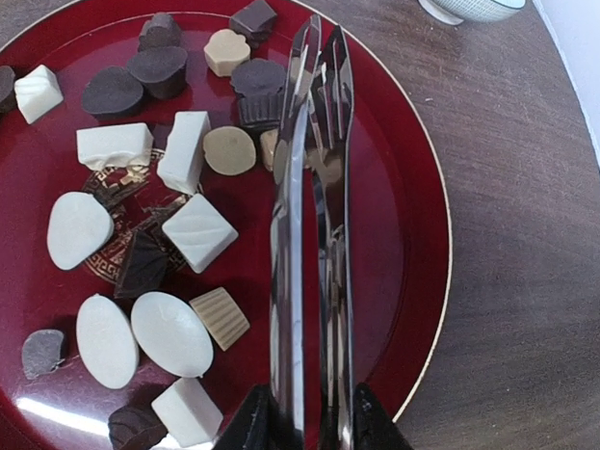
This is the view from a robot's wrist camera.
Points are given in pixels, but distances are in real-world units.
* **the point at (x=98, y=53)–the point at (x=452, y=111) distance:** 24 cm.
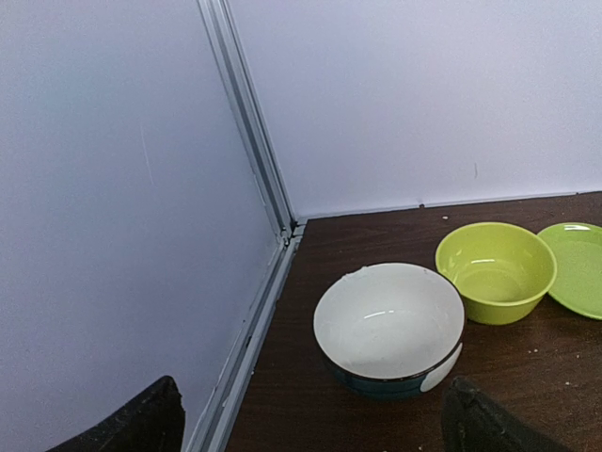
* **the point at (x=460, y=57)–the point at (x=119, y=182) distance:** 42 cm.
